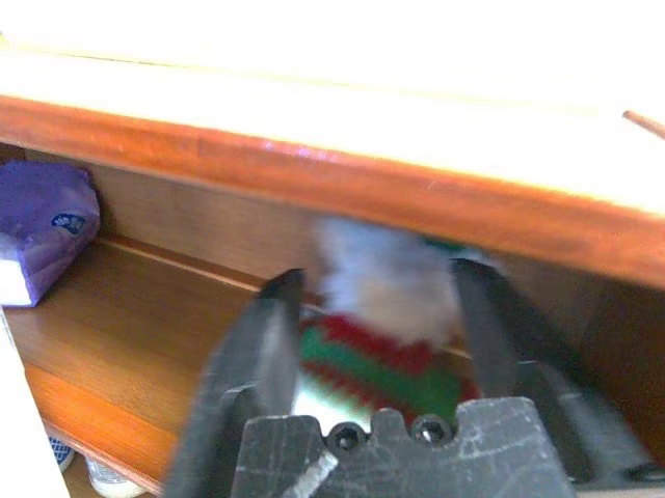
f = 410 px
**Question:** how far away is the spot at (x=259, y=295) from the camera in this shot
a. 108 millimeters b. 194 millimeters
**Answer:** a. 108 millimeters

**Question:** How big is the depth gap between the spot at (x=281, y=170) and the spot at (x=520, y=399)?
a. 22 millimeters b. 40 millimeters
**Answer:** a. 22 millimeters

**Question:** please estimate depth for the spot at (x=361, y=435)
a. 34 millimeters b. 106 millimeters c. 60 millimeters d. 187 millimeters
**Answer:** c. 60 millimeters

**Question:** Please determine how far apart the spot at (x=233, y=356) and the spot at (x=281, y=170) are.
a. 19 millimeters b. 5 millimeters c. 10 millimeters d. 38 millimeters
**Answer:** d. 38 millimeters

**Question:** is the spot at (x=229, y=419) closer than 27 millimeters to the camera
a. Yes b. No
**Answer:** b. No

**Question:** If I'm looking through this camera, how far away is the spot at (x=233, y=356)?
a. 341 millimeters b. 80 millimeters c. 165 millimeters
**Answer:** b. 80 millimeters

